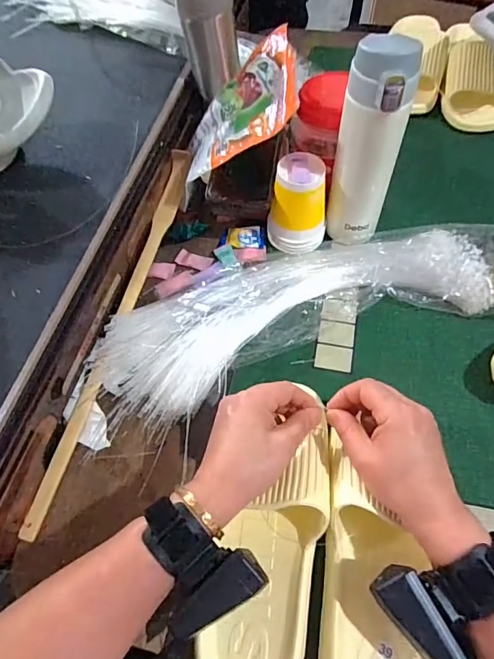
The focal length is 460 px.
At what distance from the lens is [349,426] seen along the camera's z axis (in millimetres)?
376

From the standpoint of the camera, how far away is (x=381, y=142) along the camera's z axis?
452 mm

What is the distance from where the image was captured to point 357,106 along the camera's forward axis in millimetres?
431

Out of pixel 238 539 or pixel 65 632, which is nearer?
pixel 65 632

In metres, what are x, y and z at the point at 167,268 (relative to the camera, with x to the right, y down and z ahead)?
(-0.098, -0.076, 0.565)

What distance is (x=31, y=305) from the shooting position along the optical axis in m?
0.414

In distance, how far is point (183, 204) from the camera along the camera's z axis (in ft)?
1.901

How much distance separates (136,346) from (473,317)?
1.206ft

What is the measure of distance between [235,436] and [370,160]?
0.313 m

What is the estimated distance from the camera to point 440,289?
0.505 meters

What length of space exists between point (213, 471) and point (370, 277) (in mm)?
294

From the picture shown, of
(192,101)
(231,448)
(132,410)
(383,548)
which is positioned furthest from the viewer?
(192,101)

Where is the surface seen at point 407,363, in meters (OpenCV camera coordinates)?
(0.173, 0.037, 0.491)

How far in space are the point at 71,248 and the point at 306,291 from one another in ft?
0.818

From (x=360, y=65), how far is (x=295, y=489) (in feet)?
1.218

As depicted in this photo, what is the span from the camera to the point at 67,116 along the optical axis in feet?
1.845

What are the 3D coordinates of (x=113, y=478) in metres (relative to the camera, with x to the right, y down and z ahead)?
(-0.128, 0.144, 0.439)

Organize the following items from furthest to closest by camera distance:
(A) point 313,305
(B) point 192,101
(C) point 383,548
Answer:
1. (B) point 192,101
2. (A) point 313,305
3. (C) point 383,548

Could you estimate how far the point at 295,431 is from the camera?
1.199 ft

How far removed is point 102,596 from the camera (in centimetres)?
29.8

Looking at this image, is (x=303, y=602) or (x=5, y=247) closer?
(x=303, y=602)

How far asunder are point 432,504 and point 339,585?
0.340 feet

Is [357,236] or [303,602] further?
[357,236]
